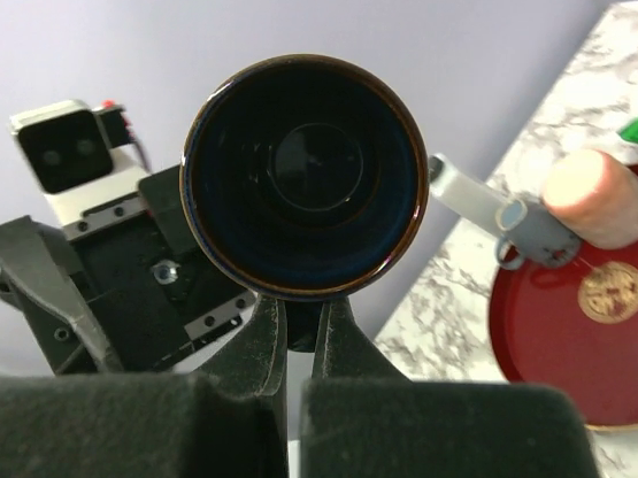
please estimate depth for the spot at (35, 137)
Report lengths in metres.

approx. 0.241 metres

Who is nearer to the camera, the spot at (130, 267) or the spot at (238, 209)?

the spot at (238, 209)

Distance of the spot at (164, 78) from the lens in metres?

approx. 0.651 metres

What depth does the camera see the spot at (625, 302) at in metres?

approx. 0.464 metres

